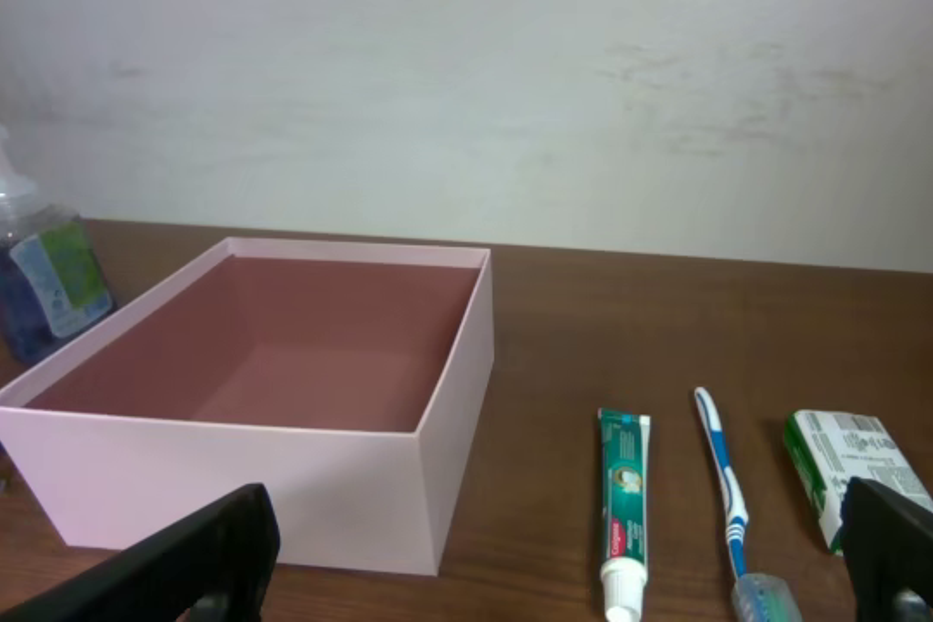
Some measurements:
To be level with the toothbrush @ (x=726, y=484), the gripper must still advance 175 millimeters.
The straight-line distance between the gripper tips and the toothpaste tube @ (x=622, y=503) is 210 millimeters.
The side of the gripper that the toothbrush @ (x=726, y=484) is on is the right.
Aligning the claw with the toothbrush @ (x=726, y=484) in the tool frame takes 102 millimeters right and 150 millimeters down.
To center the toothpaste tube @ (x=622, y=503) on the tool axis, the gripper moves 40 millimeters right and 141 millimeters down.
